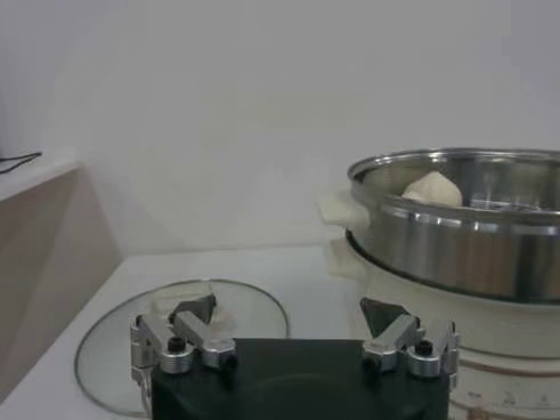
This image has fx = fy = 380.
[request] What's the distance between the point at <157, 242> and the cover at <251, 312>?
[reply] approx. 319 millimeters
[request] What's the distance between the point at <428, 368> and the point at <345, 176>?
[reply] approx. 607 millimeters
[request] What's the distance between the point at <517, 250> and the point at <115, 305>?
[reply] approx. 556 millimeters
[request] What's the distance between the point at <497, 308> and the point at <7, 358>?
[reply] approx. 1057 millimeters
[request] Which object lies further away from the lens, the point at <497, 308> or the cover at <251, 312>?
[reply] the cover at <251, 312>
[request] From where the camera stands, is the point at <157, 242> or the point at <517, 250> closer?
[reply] the point at <517, 250>
